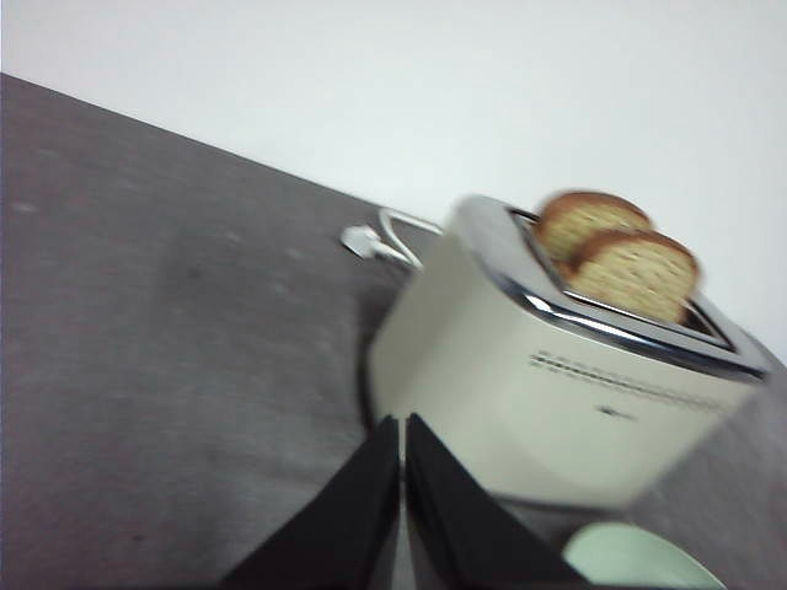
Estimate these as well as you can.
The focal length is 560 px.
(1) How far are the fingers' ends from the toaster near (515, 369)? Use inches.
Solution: 9.0 in
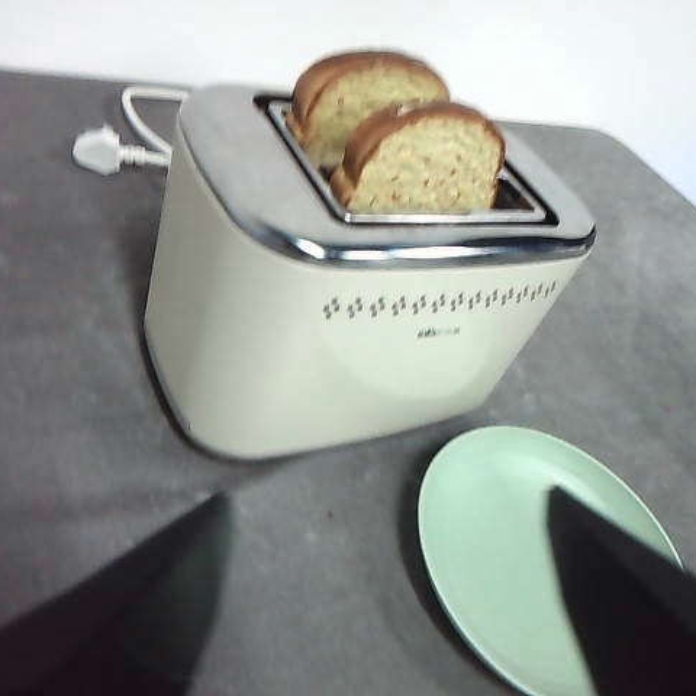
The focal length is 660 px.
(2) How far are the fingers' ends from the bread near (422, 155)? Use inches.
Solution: 10.5 in
